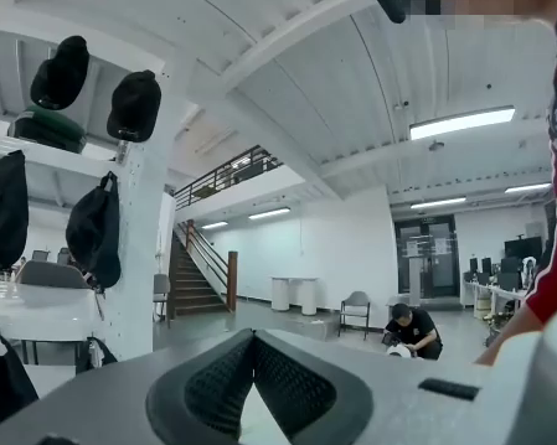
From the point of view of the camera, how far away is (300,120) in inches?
83.16

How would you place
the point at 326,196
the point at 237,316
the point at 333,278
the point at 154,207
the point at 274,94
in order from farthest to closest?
the point at 326,196 > the point at 333,278 > the point at 237,316 > the point at 274,94 > the point at 154,207

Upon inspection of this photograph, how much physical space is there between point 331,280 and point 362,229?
1167mm

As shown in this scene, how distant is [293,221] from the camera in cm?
431.9

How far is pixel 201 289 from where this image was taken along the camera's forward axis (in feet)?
11.144

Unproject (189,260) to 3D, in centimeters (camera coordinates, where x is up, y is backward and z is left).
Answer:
(-86.0, -384.4, 200.6)

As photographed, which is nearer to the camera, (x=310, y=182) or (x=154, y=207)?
(x=154, y=207)

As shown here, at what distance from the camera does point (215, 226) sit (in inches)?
196.11

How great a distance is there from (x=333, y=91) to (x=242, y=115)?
0.937 m

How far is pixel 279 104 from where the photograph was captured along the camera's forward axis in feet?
6.138

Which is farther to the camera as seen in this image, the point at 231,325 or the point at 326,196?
the point at 326,196

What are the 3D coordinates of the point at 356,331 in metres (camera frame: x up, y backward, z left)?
(-1.901, -2.961, -1.448)

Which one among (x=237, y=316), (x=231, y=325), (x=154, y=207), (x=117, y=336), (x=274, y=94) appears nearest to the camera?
(x=117, y=336)

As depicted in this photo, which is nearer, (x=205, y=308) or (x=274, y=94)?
(x=274, y=94)

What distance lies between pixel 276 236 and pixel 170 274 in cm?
251.2

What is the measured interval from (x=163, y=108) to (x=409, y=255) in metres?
5.659

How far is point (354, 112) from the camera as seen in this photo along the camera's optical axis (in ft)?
6.395

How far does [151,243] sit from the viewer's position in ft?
2.682

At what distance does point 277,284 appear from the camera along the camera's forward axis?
3800 millimetres

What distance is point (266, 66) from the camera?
4.641 ft

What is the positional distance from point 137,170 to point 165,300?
92.80 inches

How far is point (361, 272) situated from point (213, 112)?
3.465m

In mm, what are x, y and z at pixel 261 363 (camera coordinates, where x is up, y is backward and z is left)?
(-77, -86, 7)
